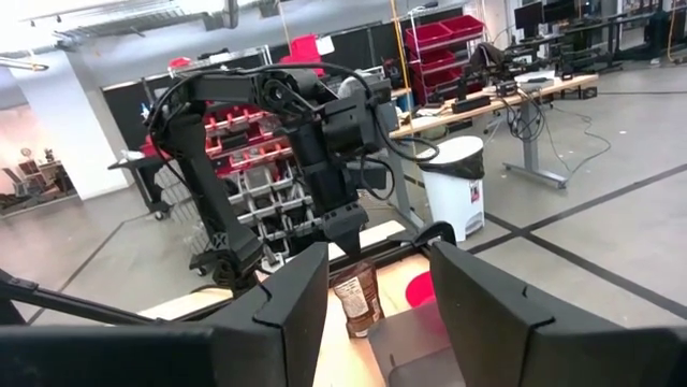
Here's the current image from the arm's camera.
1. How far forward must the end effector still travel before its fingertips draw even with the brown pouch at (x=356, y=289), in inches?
13.6 inches ahead.
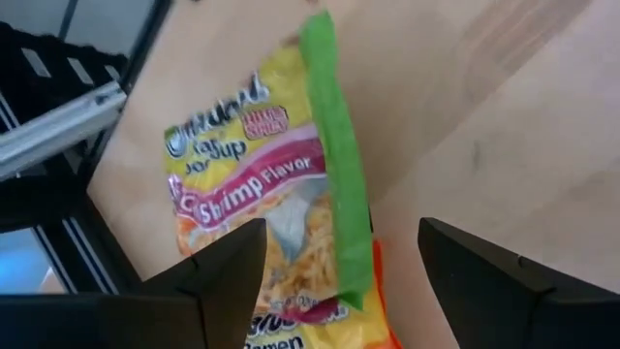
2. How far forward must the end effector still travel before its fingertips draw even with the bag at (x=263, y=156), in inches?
1.1 inches ahead.
